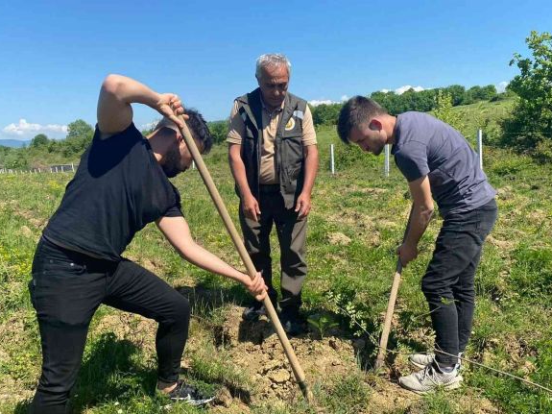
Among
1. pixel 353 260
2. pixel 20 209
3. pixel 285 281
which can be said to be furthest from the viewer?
pixel 20 209

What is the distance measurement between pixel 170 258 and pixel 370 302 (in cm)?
277

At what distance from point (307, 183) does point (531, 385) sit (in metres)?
2.12

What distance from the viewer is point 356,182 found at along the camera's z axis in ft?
45.6

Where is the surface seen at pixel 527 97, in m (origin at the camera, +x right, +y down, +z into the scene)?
(10.45, -4.55, 18.06)

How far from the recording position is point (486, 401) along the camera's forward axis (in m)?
2.85

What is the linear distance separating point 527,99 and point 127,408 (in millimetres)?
19855

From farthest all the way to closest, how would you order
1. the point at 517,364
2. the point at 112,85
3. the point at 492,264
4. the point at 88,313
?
the point at 492,264 > the point at 517,364 > the point at 88,313 > the point at 112,85

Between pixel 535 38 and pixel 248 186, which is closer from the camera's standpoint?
pixel 248 186

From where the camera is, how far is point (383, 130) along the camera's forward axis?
109 inches

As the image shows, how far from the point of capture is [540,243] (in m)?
5.91

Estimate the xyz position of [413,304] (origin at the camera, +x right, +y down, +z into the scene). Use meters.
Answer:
(1.30, 0.92, 4.16)

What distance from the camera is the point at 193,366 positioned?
3.36 metres

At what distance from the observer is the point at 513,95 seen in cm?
4256

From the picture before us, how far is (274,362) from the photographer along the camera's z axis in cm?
352

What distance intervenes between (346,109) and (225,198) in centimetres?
857

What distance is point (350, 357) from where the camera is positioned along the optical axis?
350 centimetres

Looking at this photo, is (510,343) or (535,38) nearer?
(510,343)

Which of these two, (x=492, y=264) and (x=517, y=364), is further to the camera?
(x=492, y=264)

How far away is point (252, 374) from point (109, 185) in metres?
1.93

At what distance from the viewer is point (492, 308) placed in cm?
403

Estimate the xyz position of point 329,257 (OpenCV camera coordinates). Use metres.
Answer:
(0.72, 0.67, 5.89)

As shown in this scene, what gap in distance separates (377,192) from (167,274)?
735cm
